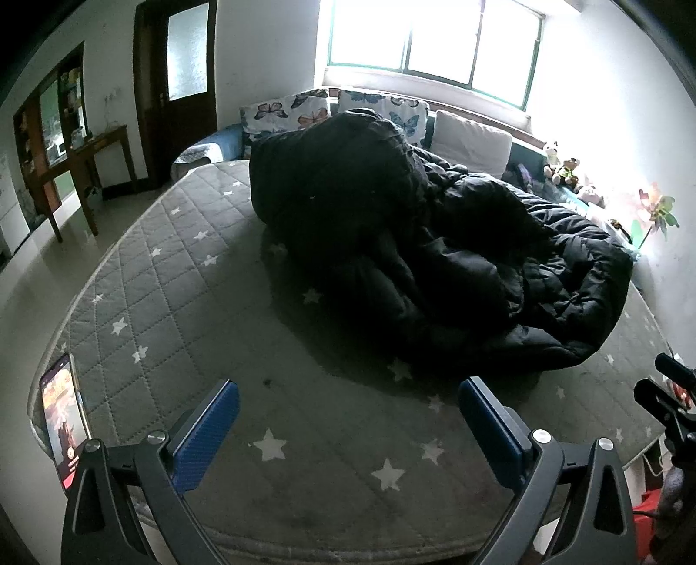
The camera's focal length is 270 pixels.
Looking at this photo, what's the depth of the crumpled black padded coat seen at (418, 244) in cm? 24.6cm
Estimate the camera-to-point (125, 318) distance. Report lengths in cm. 25.2cm
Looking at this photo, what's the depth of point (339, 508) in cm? 16.3cm
